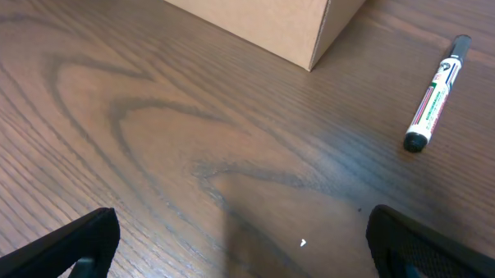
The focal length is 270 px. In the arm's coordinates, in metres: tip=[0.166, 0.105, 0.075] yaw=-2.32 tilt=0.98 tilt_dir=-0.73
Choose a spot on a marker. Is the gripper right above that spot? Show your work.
Marker: at (418, 137)
Where the gripper would land: (244, 255)
Offset right in the image ≈ 0.127 m
Offset up in the image ≈ 0.075 m
Image right, in the arm's axes = (cos(yaw), sin(yaw)) = (cos(-2.32), sin(-2.32)) = (-0.681, -0.732)
Image up, in the arm's axes = (-sin(yaw), cos(yaw)) = (0.732, -0.681)
Move = offset right * image right + offset up * image up = 0.127 * (-0.681, -0.732) + 0.075 * (0.732, -0.681) = (-0.032, -0.144) m
New position = tip + move = (0.166, 0.105) + (-0.032, -0.144) = (0.134, -0.039) m
Distance to move = sqrt((-0.032)^2 + (-0.144)^2) = 0.148 m
Lined up (within 0.02 m)? 0.148 >= 0.02, so no
